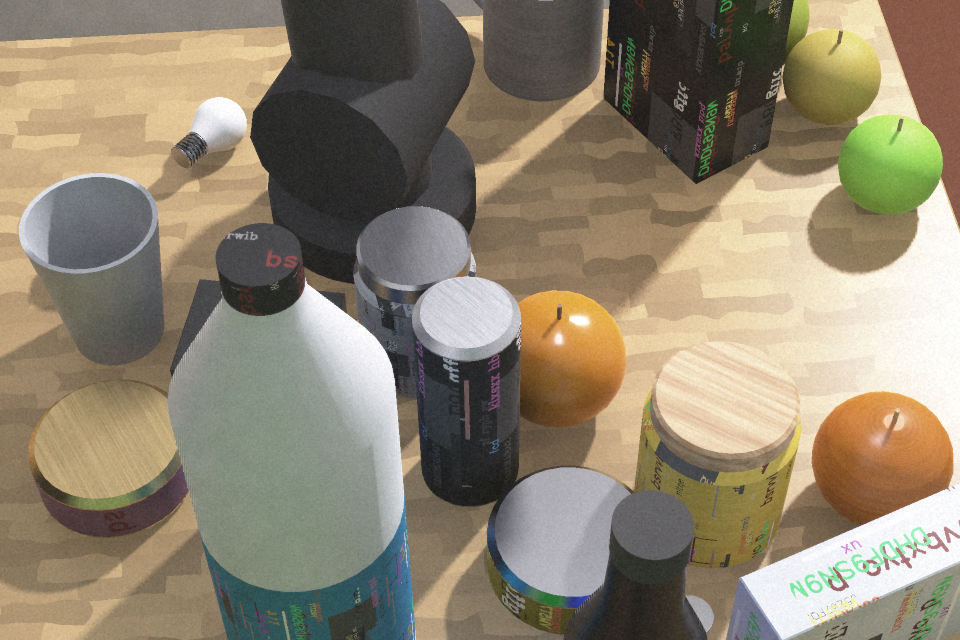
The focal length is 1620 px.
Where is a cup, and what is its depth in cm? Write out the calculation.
Pixel: (93, 236)
Edges: (65, 180), (155, 346)
Apparent size = sqrt((155 - 65)^2 + (346 - 180)^2) = 189 px
True size ≈ 10.8 cm
Depth = focal length * true size / apparent size = 1620 * 10.8 / 189 = 92.6 cm
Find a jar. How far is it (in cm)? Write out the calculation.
Pixel: (722, 446)
Edges: (640, 436), (791, 472)
Apparent size = sqrt((791 - 640)^2 + (472 - 436)^2) = 155 px
True size ≈ 7.5 cm
Depth = focal length * true size / apparent size = 1620 * 7.5 / 155 = 78.4 cm
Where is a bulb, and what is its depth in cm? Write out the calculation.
Pixel: (211, 131)
Edges: (193, 164), (234, 102)
Apparent size = sqrt((234 - 193)^2 + (164 - 102)^2) = 74 px
True size ≈ 4.7 cm
Depth = focal length * true size / apparent size = 1620 * 4.7 / 74 = 102.9 cm
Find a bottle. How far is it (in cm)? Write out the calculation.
Pixel: (293, 455)
Edges: (176, 444), (398, 426)
Apparent size = sqrt((398 - 176)^2 + (444 - 426)^2) = 223 px
True size ≈ 8.5 cm
Depth = focal length * true size / apparent size = 1620 * 8.5 / 223 = 61.7 cm
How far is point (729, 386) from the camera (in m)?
0.791
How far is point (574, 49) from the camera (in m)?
1.046
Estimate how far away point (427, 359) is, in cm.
77.9
